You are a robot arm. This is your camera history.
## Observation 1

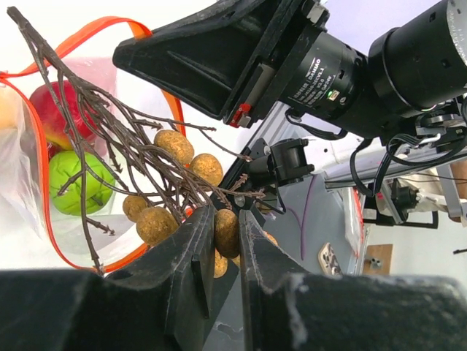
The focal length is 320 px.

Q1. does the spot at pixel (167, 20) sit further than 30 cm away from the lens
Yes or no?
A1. yes

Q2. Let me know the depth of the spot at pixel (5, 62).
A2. Its depth is about 38 cm.

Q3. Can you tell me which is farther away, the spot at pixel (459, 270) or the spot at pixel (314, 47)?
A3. The spot at pixel (459, 270) lies farther out.

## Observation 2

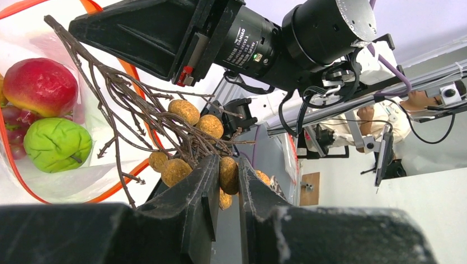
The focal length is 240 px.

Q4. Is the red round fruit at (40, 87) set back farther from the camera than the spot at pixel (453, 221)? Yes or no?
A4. no

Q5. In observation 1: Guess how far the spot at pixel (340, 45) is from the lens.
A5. 21 cm, roughly.

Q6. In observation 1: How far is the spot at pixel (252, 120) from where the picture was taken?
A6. 22 cm.

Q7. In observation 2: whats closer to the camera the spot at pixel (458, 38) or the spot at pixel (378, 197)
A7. The nearer one is the spot at pixel (458, 38).

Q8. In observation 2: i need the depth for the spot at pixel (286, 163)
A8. The spot at pixel (286, 163) sits about 100 cm away.

